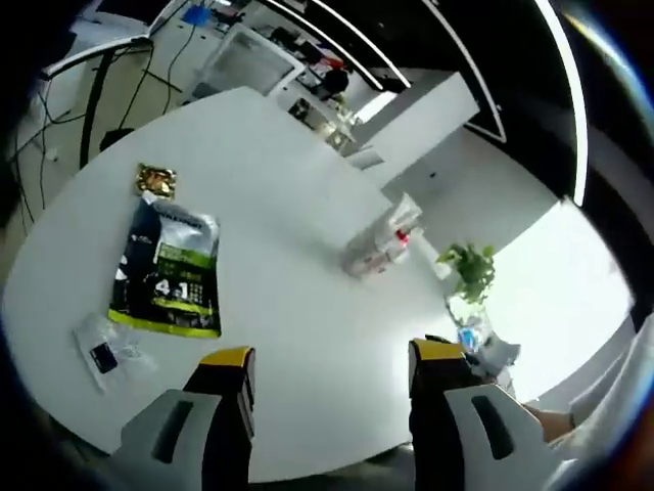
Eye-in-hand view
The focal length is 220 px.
<question>Can you measure the small gold packet at (154, 180) to the green pouch at (168, 275)? A rough figure will do.</question>
<answer>Roughly 14 centimetres in a straight line.</answer>
<question>Say the depth of the green pouch at (168, 275). A rough figure will do.</question>
<answer>About 17 centimetres from the camera.</answer>
<question>Which one is more in the foreground, point (209, 323) or the small gold packet at (154, 180)?</question>
<answer>Point (209, 323) is in front.</answer>
